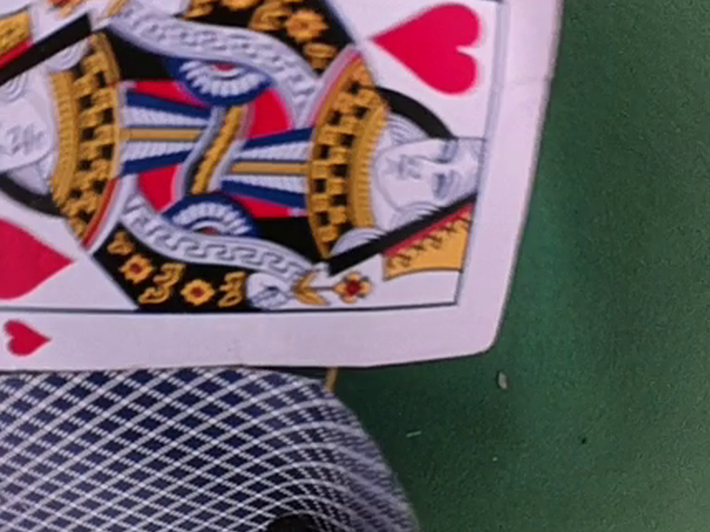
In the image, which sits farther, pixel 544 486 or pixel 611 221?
pixel 544 486

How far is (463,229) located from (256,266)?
29 mm

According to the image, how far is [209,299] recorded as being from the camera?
7.2 cm

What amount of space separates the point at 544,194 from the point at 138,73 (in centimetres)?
5.8

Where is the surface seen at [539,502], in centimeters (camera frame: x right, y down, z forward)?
(4.0, 5.1, 11.1)

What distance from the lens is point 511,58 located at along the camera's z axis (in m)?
0.069

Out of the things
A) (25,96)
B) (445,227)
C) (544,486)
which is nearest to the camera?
(25,96)

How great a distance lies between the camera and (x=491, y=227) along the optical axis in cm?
7.9

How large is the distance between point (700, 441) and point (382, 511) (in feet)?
0.300

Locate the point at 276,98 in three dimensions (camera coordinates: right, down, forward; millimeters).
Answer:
(-9, -20, 64)

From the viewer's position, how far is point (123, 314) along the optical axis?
0.230 feet

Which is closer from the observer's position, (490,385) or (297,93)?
(297,93)

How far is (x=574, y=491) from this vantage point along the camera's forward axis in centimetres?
11.3

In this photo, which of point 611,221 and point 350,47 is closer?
point 350,47

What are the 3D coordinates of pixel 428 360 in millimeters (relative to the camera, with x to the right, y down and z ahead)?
(11, 15, 86)

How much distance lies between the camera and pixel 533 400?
9.6cm

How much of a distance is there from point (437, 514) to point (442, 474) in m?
0.012

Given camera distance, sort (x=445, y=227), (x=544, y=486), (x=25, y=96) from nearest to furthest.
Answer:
(x=25, y=96) → (x=445, y=227) → (x=544, y=486)

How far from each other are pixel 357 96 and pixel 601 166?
4.1 cm

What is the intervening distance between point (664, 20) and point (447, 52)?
0.129ft

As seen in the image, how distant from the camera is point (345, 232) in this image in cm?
7.3

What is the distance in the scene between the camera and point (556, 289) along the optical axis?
88 millimetres

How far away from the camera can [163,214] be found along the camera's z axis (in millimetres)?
66
